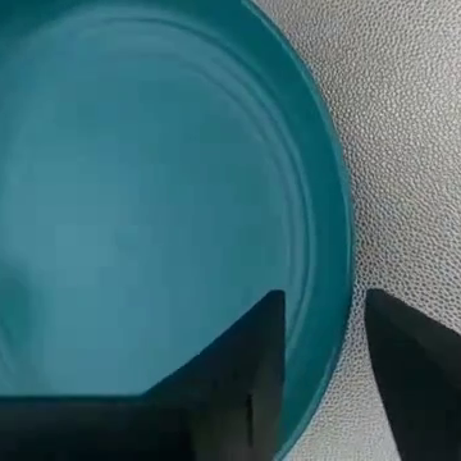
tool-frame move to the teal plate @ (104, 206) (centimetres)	left by 7.6 / up by 1.1 / forward by 4.9
